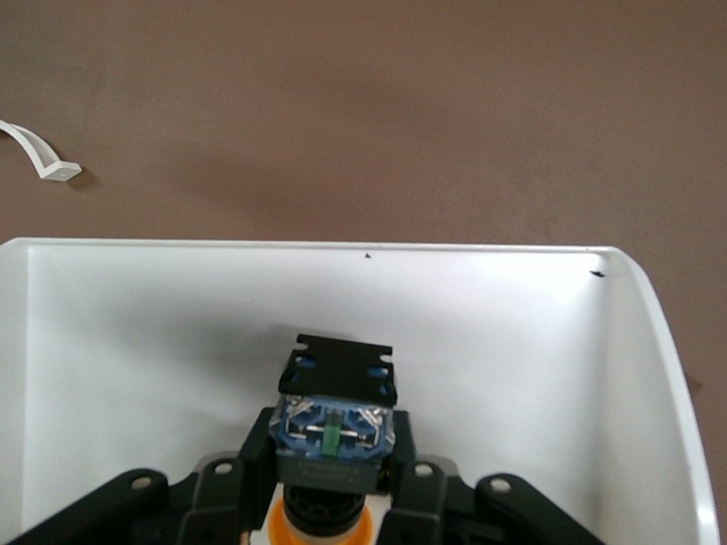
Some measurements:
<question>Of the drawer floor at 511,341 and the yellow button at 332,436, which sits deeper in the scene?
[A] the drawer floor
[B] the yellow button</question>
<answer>A</answer>
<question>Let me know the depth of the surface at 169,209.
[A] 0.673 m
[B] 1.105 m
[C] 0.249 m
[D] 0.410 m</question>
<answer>D</answer>
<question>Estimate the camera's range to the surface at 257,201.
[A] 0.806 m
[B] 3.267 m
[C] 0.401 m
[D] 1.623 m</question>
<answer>C</answer>
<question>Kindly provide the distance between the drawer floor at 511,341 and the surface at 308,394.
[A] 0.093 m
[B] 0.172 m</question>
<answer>A</answer>
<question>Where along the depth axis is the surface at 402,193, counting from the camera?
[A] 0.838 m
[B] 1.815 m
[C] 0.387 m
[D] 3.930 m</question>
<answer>C</answer>
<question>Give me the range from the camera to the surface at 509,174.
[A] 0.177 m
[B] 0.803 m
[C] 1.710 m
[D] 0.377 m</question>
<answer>D</answer>
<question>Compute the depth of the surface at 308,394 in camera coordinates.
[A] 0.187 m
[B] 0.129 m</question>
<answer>B</answer>
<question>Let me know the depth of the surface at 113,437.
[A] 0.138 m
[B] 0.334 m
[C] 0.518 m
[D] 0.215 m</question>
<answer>D</answer>
